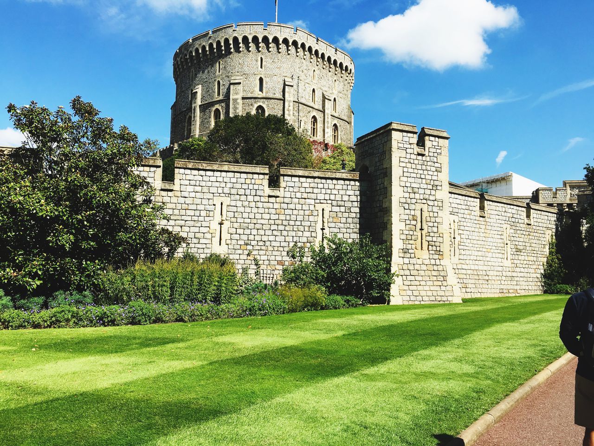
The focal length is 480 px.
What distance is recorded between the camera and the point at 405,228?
18.0 metres

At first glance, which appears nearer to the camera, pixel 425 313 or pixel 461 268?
pixel 425 313

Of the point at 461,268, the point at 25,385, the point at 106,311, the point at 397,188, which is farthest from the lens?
the point at 461,268

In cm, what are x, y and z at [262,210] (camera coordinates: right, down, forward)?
(-127, -46, 1797)

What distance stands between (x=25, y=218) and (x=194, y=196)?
5903mm

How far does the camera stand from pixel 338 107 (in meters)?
64.6

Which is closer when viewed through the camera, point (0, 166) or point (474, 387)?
point (474, 387)

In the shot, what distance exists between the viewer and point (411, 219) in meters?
18.1

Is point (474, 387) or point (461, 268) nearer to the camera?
point (474, 387)

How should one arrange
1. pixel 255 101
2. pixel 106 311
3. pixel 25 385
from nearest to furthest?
1. pixel 25 385
2. pixel 106 311
3. pixel 255 101

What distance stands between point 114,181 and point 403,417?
11.8 metres

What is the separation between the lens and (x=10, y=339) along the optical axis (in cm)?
931

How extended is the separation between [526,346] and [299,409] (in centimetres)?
534

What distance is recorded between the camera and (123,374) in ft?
21.7

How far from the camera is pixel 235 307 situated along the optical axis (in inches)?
530

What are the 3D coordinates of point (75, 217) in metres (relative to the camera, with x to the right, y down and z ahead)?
(-6.06, -0.15, 13.16)

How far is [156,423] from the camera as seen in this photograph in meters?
4.82

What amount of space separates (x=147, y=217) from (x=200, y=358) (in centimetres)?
798

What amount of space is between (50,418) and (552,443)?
5060 mm

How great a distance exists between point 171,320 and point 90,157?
5.53m

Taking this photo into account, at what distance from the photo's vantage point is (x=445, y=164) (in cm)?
1897

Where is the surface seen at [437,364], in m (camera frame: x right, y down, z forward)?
(2.11, 2.12, 7.22)

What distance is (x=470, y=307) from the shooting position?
15922 millimetres
